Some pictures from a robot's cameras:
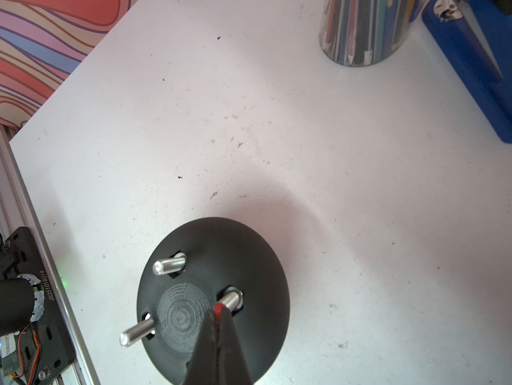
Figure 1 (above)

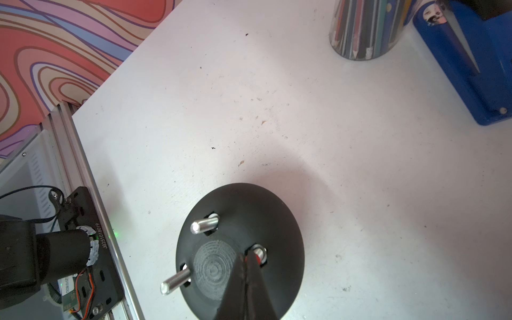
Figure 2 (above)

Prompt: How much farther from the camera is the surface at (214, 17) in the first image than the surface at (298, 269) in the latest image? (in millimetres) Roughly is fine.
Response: 178

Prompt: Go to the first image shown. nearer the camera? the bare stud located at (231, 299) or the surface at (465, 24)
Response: bare stud located at (231, 299)

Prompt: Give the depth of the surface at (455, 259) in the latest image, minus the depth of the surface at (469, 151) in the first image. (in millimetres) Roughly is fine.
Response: -62

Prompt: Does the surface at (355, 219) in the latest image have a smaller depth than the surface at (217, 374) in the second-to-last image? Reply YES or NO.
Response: NO

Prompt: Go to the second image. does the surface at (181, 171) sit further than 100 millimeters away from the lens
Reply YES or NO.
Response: YES

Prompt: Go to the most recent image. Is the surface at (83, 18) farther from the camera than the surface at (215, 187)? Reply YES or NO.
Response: YES

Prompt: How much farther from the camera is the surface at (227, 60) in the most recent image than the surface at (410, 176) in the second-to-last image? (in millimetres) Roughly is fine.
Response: 61

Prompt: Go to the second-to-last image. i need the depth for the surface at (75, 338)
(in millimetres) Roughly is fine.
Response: 245

